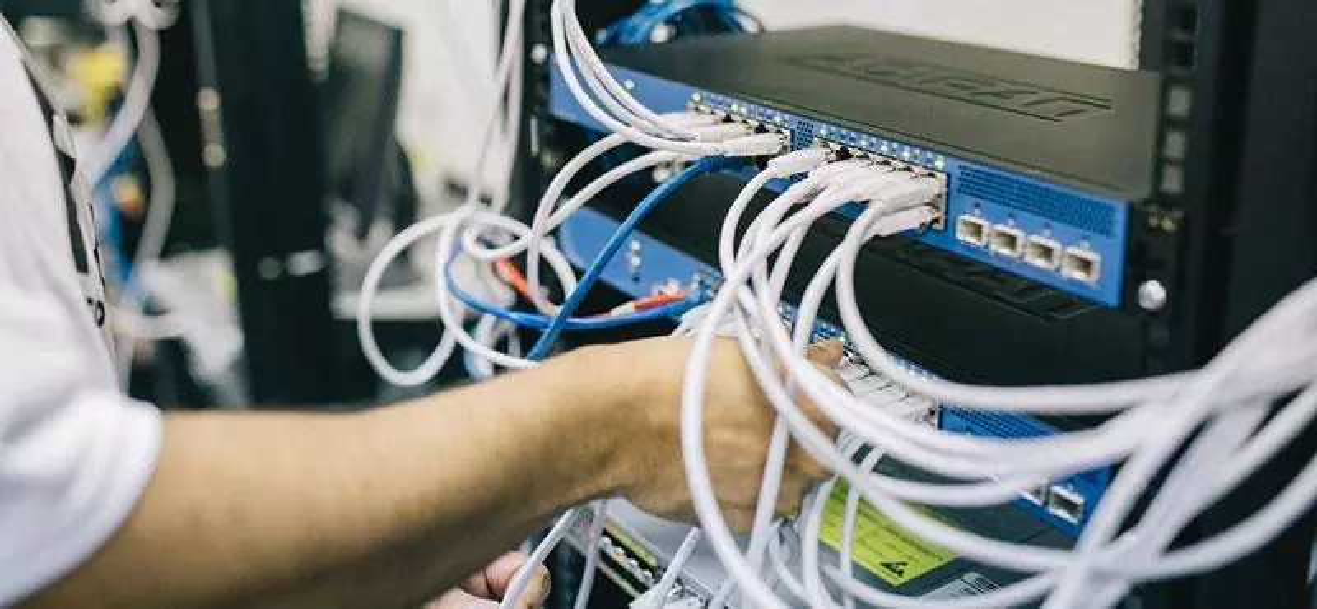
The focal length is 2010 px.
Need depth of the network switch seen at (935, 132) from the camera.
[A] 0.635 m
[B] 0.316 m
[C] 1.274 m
[C]
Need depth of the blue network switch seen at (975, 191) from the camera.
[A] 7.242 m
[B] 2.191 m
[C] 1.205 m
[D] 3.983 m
[C]
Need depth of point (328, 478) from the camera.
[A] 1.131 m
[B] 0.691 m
[A]
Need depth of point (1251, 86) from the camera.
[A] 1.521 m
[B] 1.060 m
[B]
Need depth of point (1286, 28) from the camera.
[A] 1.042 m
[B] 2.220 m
[A]
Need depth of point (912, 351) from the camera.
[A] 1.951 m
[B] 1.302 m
[B]
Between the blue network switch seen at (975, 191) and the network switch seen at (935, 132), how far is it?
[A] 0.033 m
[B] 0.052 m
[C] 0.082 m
[C]
